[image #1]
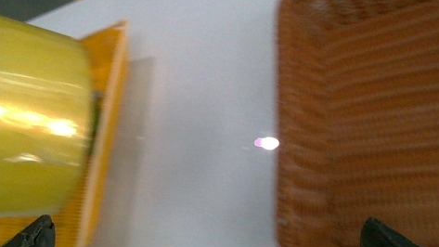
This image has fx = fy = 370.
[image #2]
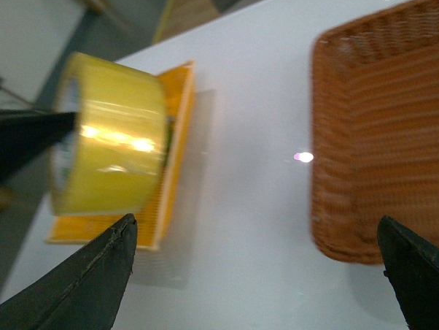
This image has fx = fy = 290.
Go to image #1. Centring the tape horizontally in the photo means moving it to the right.
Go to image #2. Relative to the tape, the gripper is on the right.
